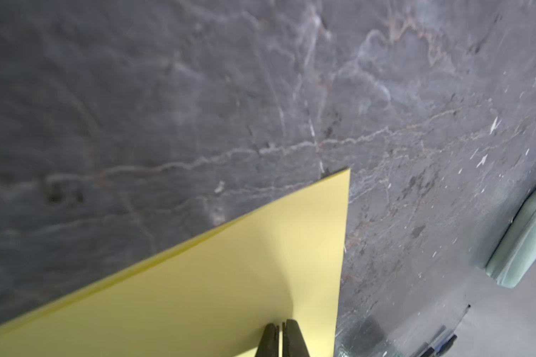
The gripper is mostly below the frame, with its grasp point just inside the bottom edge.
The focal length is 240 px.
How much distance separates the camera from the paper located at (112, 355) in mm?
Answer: About 58 mm.
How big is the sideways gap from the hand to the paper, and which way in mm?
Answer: 41 mm to the left.
